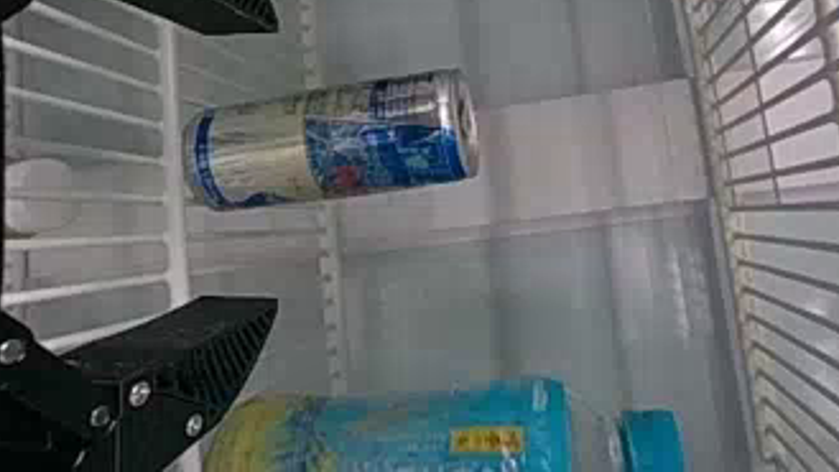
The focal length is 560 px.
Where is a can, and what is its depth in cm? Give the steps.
Location: (378, 136)
Edges: (322, 90), (338, 196)
Apparent size = √((338 − 322)² + (196 − 90)²) = 107 px
Physical size ≈ 4.9 cm
Distance = focal length × physical size / apparent size = 560 × 4.9 / 107 = 25.6 cm
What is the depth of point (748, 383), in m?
0.352
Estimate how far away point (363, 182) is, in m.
0.251
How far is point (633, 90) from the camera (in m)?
0.384
